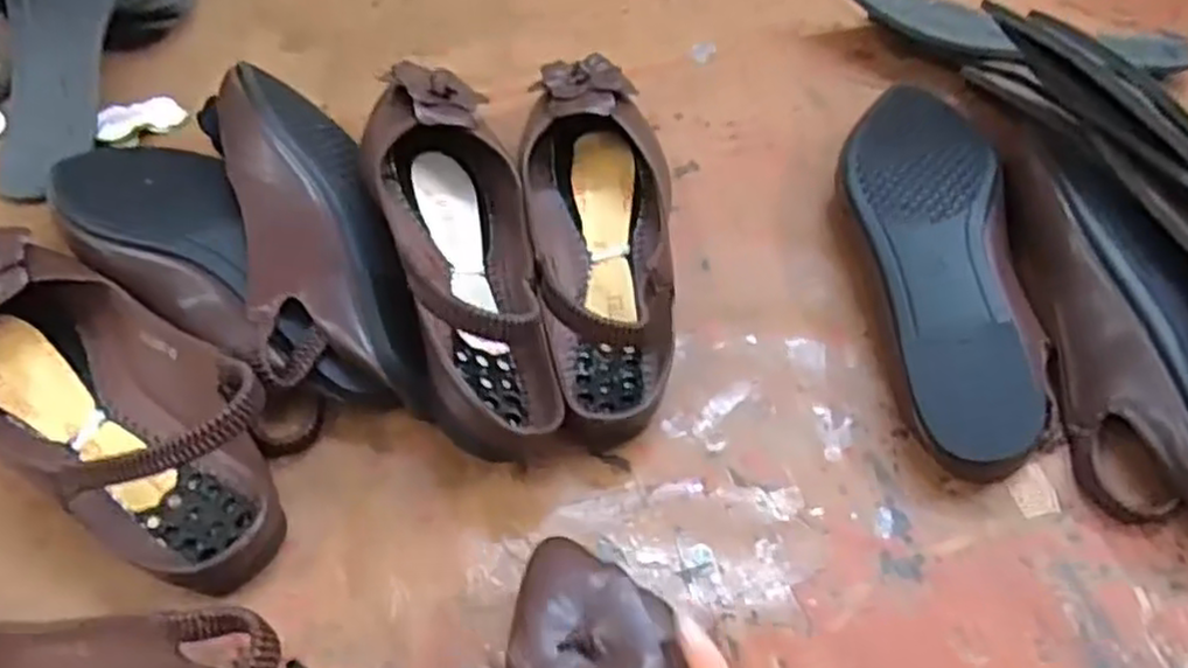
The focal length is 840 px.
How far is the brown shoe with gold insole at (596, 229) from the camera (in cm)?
47.0
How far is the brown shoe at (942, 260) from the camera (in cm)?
47.0
